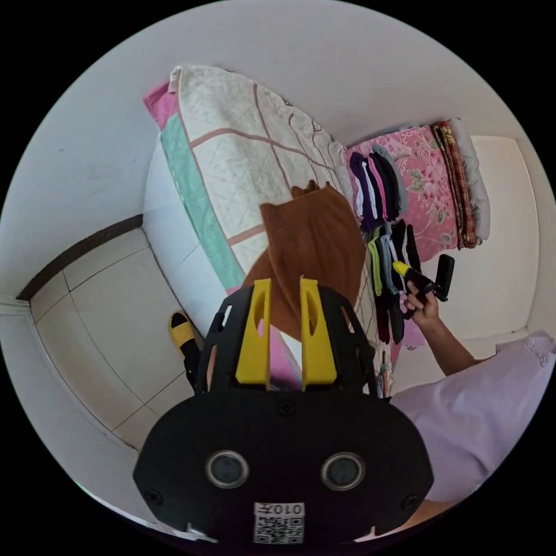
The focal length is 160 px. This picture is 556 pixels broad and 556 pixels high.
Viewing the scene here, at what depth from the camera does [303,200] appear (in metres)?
0.403

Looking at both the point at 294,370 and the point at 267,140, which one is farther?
the point at 294,370

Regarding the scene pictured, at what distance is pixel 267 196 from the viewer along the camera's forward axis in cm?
33.6

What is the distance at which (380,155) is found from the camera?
2.006 feet

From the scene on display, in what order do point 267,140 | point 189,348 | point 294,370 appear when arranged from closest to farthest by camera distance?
point 267,140, point 294,370, point 189,348

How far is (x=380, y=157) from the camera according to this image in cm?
61.5

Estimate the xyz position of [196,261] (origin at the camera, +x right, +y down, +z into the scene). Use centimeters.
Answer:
(-29.1, -7.3, 50.4)

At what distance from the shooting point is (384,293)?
1.051 metres

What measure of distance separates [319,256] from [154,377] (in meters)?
1.210

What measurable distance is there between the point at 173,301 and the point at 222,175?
1015mm

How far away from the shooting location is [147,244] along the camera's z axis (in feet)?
2.833

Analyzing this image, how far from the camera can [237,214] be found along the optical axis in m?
0.301

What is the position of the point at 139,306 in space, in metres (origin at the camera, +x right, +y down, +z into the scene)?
(-0.907, 0.148, 0.794)

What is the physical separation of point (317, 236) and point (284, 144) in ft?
1.114

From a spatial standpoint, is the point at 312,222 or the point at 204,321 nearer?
the point at 312,222

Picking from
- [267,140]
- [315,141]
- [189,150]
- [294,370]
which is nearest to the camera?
[189,150]

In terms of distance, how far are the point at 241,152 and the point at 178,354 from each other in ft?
3.918

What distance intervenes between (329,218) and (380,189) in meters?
0.528

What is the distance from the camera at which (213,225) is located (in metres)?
0.325

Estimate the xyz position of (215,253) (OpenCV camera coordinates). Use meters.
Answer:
(-0.162, -0.071, 0.373)

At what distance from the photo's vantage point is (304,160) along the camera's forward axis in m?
0.512

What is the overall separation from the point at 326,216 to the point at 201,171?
15.58 inches

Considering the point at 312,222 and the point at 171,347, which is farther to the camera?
the point at 171,347
